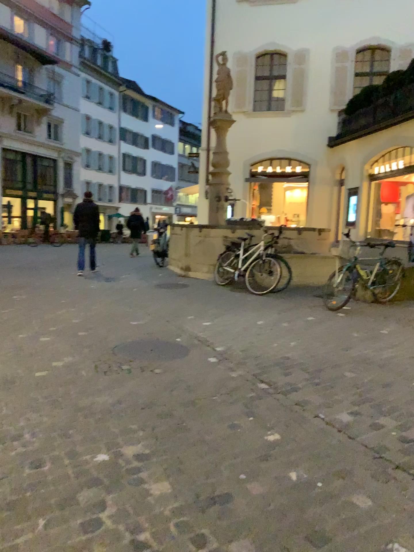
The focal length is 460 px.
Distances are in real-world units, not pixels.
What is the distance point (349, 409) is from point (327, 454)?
0.71m

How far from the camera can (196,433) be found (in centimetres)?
276

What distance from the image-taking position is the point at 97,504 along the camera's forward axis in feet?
6.66

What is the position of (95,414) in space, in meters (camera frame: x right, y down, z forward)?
(-0.72, 0.93, 2.94)

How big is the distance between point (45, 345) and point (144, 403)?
167 cm

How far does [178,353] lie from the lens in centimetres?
438

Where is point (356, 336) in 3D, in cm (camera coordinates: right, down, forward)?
(163, 73, 498)

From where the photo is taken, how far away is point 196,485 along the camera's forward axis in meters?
2.21

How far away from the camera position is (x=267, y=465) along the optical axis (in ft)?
7.96

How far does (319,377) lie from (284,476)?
1.61 metres

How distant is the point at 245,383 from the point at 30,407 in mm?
1613

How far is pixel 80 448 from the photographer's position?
250cm

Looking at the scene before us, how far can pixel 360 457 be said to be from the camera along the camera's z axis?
2.56 meters

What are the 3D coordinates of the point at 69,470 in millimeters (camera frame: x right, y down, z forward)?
(-688, 1004, 2289)

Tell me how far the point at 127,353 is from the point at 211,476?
2.16 meters

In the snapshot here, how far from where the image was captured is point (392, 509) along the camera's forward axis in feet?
6.92

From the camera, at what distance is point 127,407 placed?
10.1ft
